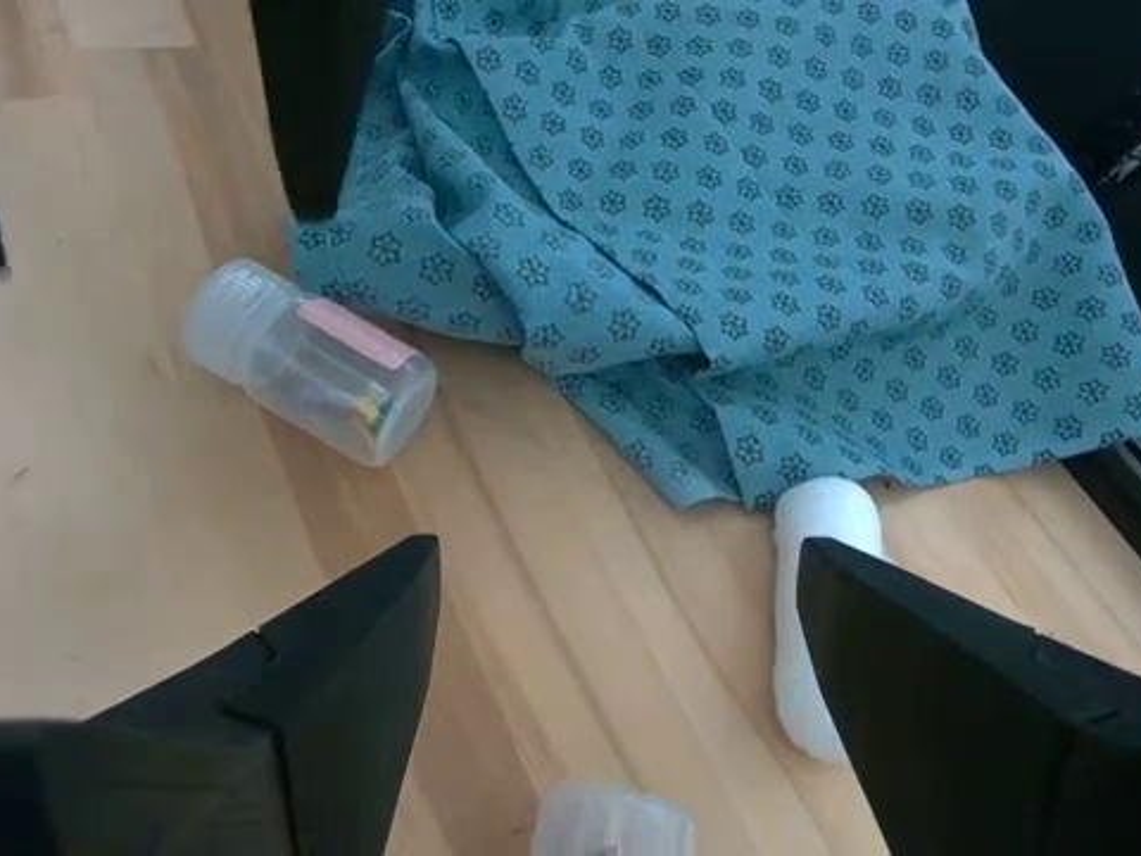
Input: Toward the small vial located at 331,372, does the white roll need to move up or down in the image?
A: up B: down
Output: A: up
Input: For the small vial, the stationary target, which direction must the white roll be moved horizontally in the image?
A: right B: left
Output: B: left
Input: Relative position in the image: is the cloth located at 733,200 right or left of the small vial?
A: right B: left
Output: A: right
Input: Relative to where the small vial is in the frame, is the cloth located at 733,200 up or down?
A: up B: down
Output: A: up
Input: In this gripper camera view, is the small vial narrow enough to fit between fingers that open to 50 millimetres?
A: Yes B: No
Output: A: Yes
